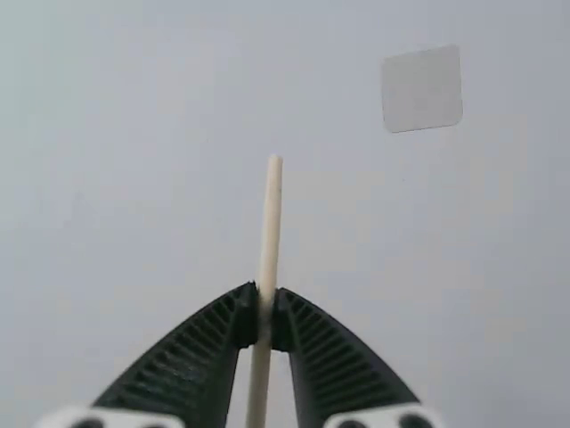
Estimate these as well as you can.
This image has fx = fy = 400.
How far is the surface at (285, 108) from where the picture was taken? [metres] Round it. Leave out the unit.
0.34
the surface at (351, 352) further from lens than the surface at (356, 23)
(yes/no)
no
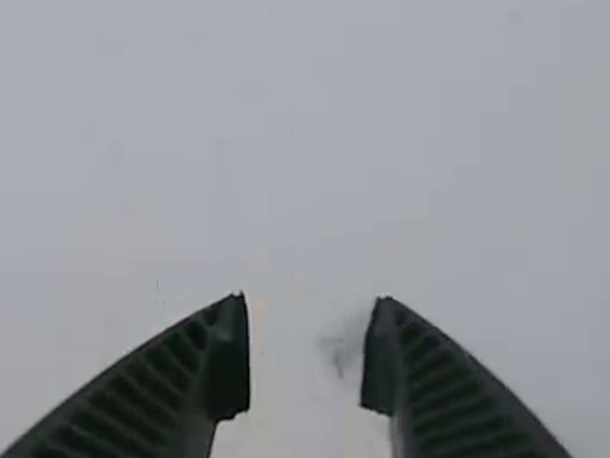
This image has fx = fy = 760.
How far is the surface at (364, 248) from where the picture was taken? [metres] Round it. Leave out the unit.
0.32
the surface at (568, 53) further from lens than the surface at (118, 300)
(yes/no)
no
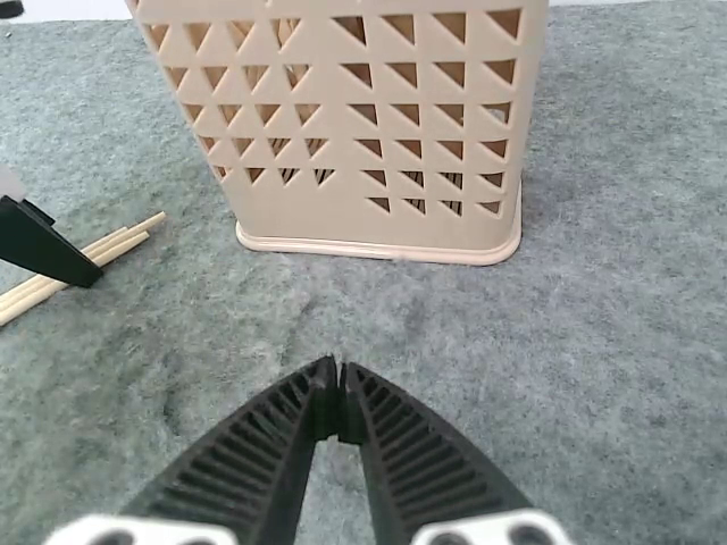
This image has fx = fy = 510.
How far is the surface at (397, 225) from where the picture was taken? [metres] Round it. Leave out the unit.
0.23
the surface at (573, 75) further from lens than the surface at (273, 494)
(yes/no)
yes
